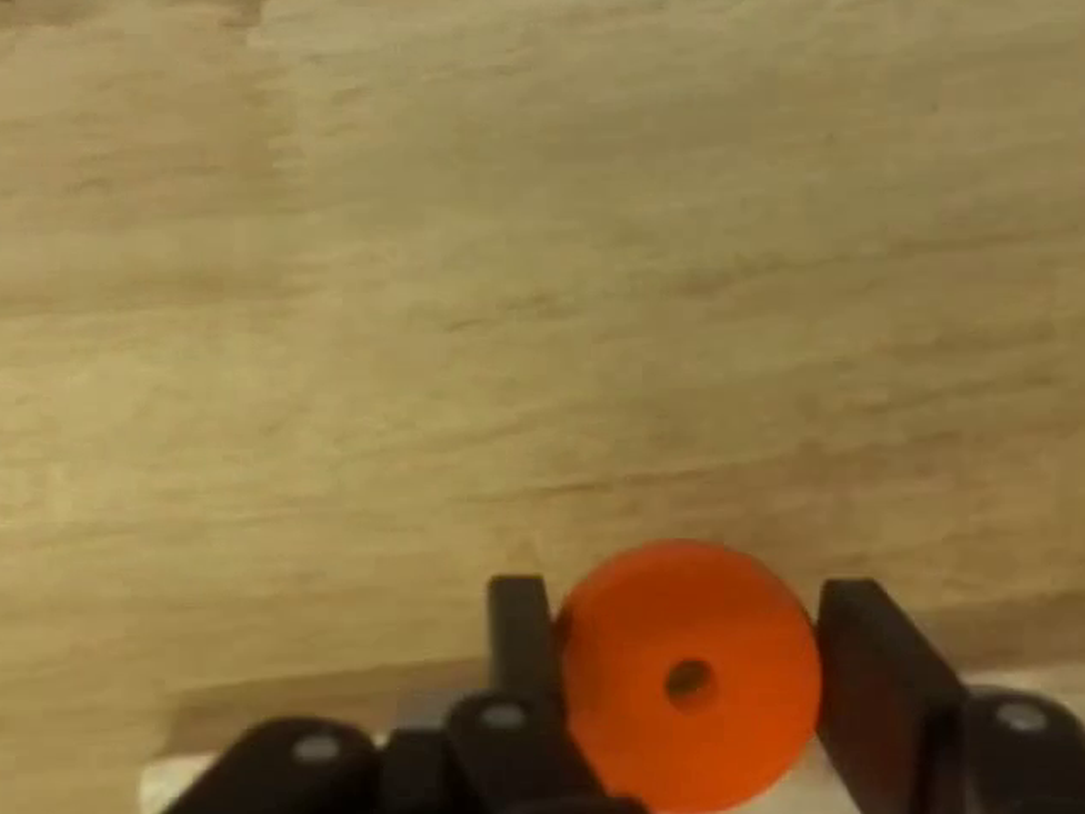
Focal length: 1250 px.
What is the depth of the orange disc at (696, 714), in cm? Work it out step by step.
Actual span ≈ 3.6 cm
Opposite edges: (675, 540), (709, 812)
Apparent span = √((709 - 675)² + (812 - 540)²) = 274 px
Distance = focal length × actual span / apparent span = 1250 × 3.6 / 274 = 16.4 cm
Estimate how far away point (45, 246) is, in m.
0.208
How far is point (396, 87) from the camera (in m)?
0.203
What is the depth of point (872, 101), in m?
0.196
